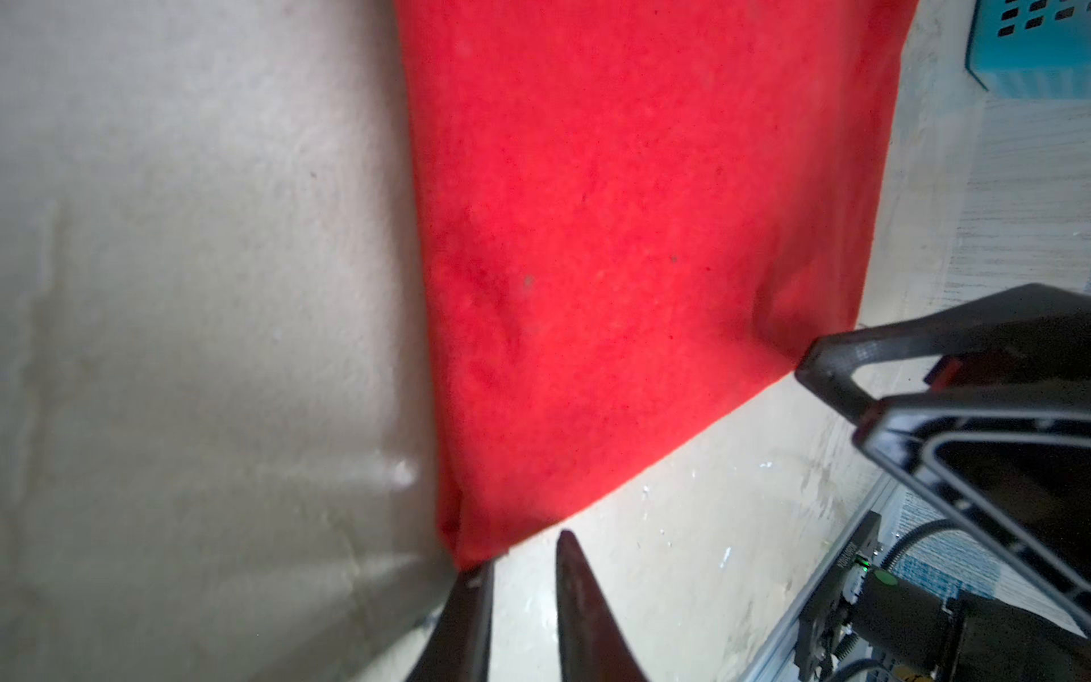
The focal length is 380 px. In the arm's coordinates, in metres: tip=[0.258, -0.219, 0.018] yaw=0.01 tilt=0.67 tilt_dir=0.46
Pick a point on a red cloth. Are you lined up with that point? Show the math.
Red cloth: at (649, 150)
Going straight down, the gripper lands at: (502, 530)
Offset right in the picture ~ 0.032 m
Offset up in the picture ~ 0.089 m
Picture right, in the arm's axes = (cos(yaw), sin(yaw)) = (cos(0.01), sin(0.01)) = (1.000, 0.010)
Picture up, in the arm's axes = (-sin(yaw), cos(yaw)) = (-0.010, 1.000)
Move = offset right * picture right + offset up * picture up = 0.032 * (1.000, 0.010) + 0.089 * (-0.010, 1.000) = (0.031, 0.089) m
New position = tip + move = (0.258, -0.219) + (0.031, 0.089) = (0.289, -0.130) m
Distance to move = sqrt(0.031**2 + 0.089**2) = 0.094 m
Lined up (within 0.02 m)? 0.094 >= 0.02, so no
